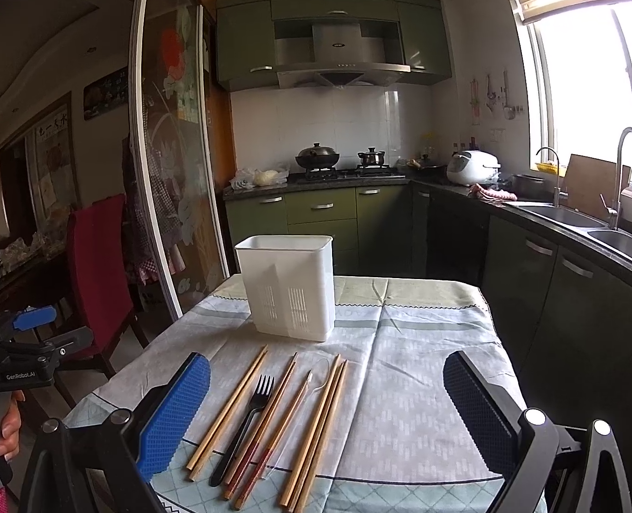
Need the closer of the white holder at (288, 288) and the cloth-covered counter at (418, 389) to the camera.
the cloth-covered counter
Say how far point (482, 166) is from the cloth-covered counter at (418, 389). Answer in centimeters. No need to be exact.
151 centimeters
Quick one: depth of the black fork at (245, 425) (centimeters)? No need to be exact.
29 centimeters
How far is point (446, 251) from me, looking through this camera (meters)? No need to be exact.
1.46 meters
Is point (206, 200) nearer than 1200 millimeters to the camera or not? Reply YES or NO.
NO
